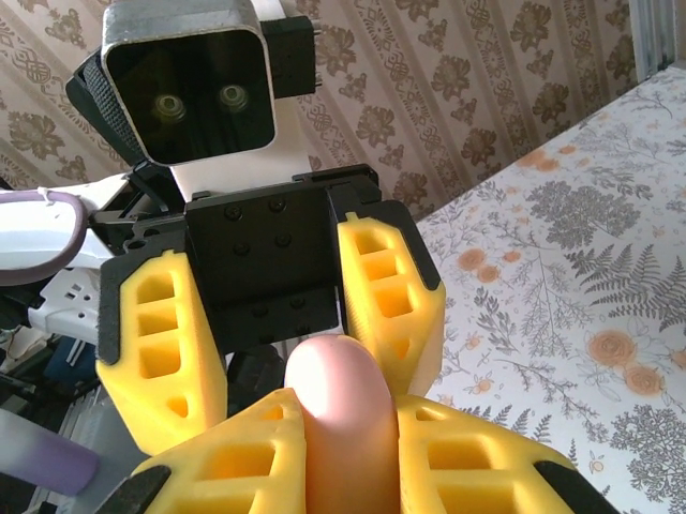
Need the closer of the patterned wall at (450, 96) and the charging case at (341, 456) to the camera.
The nearer one is the charging case.
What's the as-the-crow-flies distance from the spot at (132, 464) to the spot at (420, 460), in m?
Best guess: 0.756 metres.
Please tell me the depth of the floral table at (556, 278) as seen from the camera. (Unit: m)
0.498 metres or so.
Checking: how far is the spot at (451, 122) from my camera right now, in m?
Depth: 0.709 metres.
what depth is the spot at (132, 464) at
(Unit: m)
It's 0.661 metres away.
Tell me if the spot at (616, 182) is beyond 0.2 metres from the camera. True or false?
True.
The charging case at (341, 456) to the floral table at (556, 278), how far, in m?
Roughly 0.493 metres.
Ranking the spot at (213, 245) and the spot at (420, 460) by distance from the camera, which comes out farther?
The spot at (213, 245) is the more distant one.
